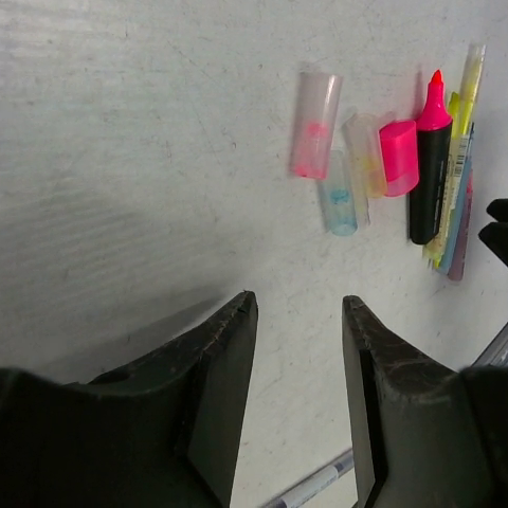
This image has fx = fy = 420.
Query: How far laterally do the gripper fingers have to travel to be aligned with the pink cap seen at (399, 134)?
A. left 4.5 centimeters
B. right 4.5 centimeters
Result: B. right 4.5 centimeters
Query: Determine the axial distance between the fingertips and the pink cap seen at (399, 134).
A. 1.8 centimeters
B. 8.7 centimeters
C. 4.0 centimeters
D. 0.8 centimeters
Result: B. 8.7 centimeters
